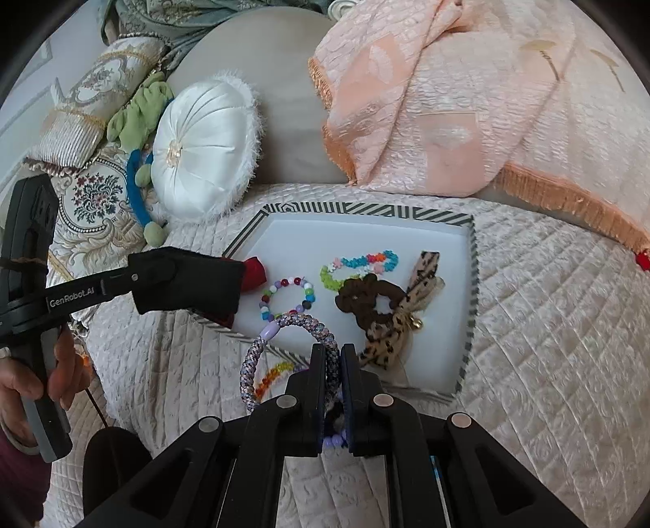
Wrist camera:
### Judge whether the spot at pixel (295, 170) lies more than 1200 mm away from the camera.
no

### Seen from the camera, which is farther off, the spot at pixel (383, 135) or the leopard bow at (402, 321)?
The spot at pixel (383, 135), it's more distant.

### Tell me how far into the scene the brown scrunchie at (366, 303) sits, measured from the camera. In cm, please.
It's roughly 24.5 cm from the lens.

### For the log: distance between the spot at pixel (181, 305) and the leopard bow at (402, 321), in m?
Just about 0.197 m.

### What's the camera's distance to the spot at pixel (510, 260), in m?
It's roughly 0.258 m from the lens.

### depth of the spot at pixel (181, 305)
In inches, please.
I'd say 7.2 in.

